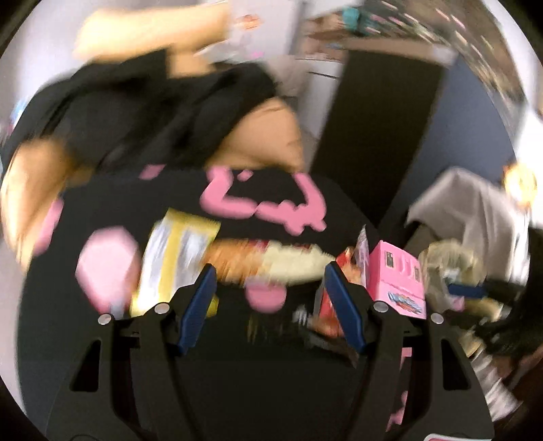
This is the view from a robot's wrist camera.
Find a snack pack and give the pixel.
x=272, y=265
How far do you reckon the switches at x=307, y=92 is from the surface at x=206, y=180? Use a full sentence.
No switches in view, so I can't say.
